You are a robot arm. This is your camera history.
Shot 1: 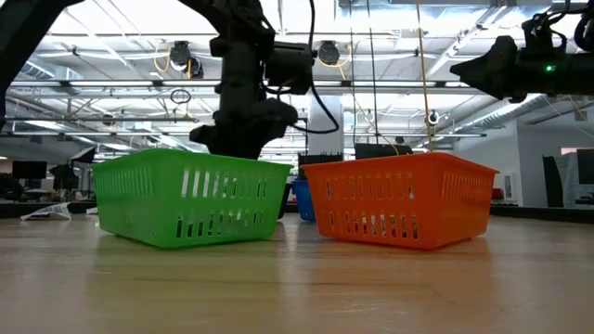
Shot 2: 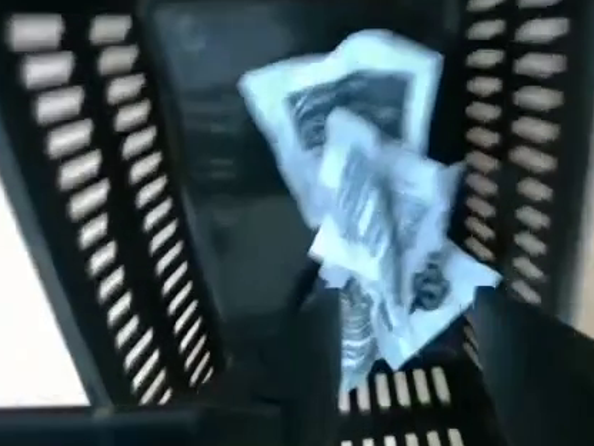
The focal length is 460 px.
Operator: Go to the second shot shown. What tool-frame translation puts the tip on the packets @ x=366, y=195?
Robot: 1 centimeter left, 2 centimeters up, 2 centimeters forward
